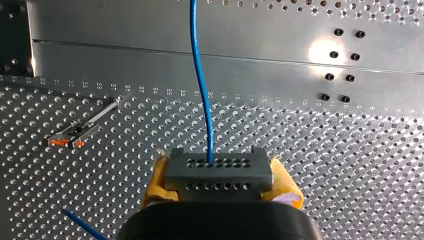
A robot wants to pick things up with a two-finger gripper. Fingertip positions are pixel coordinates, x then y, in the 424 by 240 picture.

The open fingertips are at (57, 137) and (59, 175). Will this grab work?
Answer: No

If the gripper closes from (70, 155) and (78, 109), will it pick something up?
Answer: Yes

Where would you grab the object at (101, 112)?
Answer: [[45, 132], [101, 134]]

